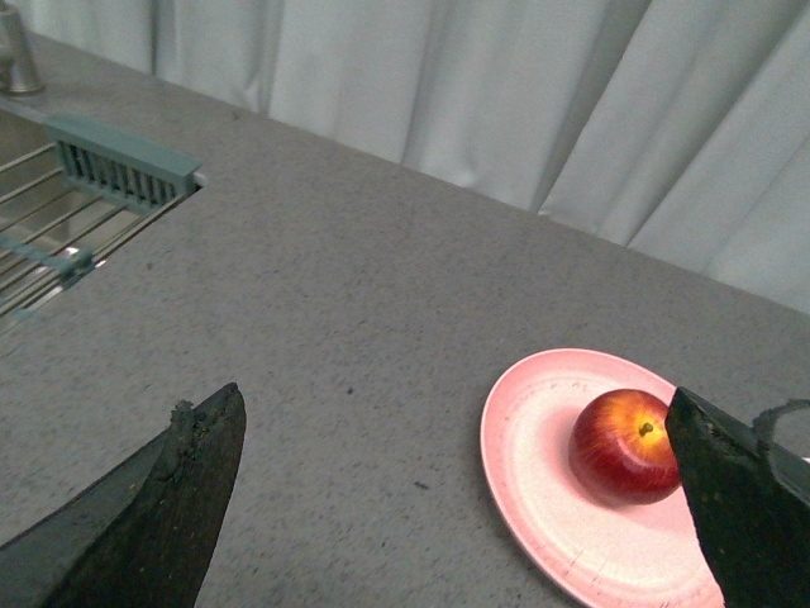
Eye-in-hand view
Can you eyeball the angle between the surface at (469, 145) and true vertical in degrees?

0 degrees.

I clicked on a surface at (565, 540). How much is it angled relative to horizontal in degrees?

2 degrees.

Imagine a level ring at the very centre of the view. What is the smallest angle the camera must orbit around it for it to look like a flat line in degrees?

42 degrees.

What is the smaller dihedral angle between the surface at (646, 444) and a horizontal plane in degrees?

18 degrees.

